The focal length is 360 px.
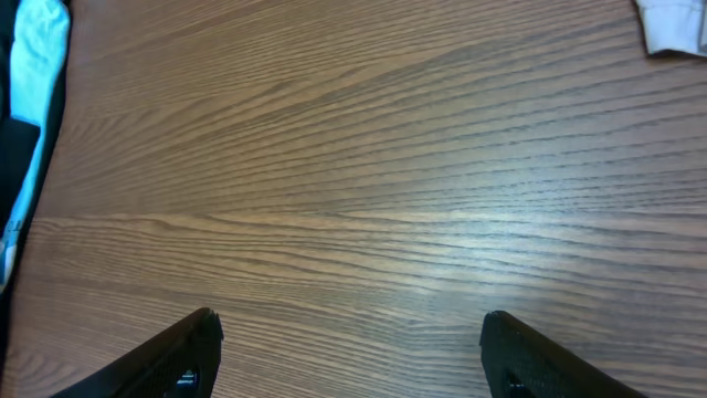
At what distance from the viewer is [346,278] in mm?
266

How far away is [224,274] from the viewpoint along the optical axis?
0.316 metres

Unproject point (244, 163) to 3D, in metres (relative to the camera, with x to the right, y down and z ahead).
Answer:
(-0.097, -0.032, 0.329)

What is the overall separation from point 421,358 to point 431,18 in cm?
24.6

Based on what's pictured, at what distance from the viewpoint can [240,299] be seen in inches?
11.97

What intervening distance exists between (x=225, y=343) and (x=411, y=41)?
29.0 centimetres

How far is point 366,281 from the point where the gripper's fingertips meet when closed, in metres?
0.166

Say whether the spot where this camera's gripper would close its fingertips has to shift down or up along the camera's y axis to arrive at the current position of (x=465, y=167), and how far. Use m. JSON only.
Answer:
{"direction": "up", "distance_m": 0.055}

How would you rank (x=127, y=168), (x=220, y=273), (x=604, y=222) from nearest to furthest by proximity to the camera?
(x=604, y=222)
(x=220, y=273)
(x=127, y=168)

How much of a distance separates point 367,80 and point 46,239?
17.93 inches

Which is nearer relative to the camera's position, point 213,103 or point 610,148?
point 610,148

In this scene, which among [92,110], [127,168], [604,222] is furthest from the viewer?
[92,110]

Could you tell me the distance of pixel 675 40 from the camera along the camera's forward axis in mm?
195

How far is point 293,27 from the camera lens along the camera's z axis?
1.090 feet

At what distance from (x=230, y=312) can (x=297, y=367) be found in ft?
0.258

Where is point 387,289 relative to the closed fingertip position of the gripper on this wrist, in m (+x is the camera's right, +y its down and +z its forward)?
(0.026, 0.029, 0.157)

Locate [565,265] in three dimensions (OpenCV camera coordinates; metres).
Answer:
(0.126, 0.040, 0.208)

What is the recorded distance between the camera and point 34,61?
493 mm

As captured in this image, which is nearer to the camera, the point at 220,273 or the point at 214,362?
the point at 214,362

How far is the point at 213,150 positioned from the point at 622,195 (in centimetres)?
32.6

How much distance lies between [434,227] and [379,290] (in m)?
0.059

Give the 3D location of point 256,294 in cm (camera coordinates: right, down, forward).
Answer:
(-7.8, 8.1, 29.8)

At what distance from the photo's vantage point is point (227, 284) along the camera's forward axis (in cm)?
31.3

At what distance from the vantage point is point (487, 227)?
230 mm

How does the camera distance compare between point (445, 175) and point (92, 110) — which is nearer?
point (445, 175)

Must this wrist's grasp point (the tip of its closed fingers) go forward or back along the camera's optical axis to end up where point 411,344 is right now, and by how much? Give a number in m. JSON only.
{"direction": "forward", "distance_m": 0.143}

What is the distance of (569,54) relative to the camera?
0.226 m
